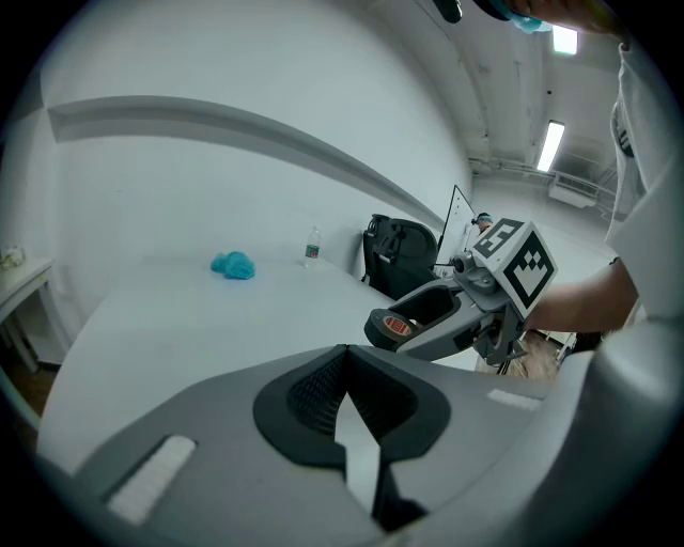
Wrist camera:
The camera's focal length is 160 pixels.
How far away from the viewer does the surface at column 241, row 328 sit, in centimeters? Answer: About 32.5 cm
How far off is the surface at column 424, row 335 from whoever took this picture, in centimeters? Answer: About 13.5 cm
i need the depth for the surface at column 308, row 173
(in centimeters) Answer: About 93.9 cm
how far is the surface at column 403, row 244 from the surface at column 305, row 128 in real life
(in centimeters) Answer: About 81.7 cm
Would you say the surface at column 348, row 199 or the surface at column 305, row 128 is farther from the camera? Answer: The surface at column 348, row 199
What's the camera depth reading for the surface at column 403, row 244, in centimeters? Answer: About 66.4 cm
